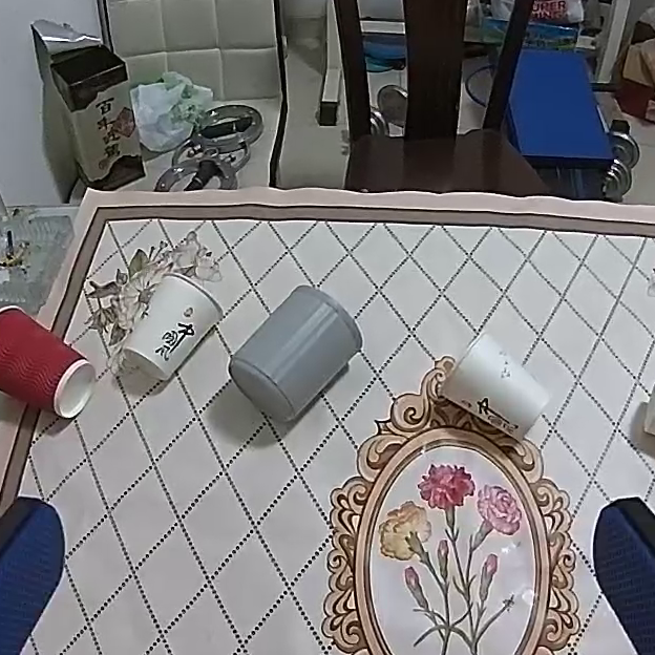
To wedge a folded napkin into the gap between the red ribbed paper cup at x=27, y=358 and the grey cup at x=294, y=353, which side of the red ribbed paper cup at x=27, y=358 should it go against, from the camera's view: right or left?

Right

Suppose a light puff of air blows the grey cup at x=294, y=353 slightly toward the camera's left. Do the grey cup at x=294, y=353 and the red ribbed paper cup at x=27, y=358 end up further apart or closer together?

Closer together

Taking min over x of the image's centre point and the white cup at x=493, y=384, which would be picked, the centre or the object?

The centre

